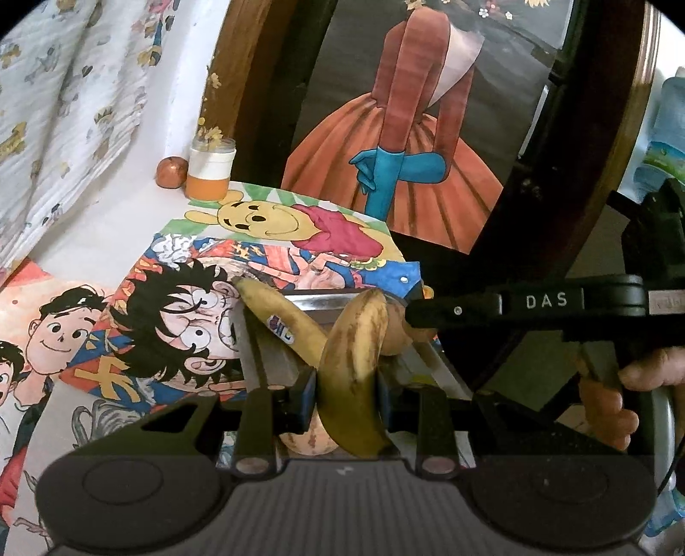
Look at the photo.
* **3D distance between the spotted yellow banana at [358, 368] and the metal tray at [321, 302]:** 24.0 cm
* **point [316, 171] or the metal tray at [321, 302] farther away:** Point [316, 171]
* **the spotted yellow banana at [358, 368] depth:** 12.6 cm
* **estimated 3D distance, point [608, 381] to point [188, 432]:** 21.7 cm
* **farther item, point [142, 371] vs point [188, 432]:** Point [142, 371]
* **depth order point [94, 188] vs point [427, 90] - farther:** Point [427, 90]
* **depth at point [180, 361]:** 24.7 cm
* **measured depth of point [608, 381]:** 14.1 cm
